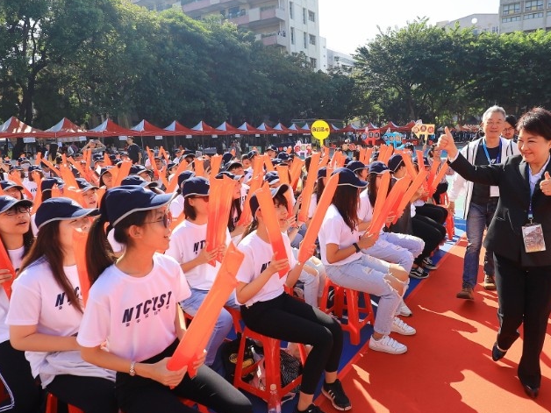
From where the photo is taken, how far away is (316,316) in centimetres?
280

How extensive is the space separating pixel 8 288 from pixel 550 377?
146 inches

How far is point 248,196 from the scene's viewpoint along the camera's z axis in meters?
3.55

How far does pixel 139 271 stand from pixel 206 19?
3176cm

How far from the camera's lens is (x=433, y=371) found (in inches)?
129

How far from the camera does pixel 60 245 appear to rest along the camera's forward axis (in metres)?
2.27

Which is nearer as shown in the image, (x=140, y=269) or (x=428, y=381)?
(x=140, y=269)

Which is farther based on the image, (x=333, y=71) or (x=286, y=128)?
(x=333, y=71)

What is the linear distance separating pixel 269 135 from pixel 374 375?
31900 mm

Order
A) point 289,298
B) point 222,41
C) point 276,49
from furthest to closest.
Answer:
1. point 276,49
2. point 222,41
3. point 289,298

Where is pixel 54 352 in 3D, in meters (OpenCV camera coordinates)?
(-1.15, 0.76, 2.23)

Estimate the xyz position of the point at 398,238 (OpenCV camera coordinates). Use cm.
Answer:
(135, 36, 475)

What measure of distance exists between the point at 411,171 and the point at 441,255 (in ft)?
8.02

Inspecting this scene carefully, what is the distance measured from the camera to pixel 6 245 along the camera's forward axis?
2673 mm

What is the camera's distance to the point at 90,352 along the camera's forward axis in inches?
74.4

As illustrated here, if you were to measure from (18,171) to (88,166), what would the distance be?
130cm

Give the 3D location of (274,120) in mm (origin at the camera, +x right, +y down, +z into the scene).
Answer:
(-103, -6897, 35531)

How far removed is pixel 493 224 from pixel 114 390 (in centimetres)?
258

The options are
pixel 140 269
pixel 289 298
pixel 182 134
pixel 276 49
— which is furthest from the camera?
pixel 276 49

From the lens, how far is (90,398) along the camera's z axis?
2.00 metres

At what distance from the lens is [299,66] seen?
3519 cm

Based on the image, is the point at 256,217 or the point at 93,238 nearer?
the point at 93,238

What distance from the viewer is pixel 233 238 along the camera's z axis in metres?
3.87
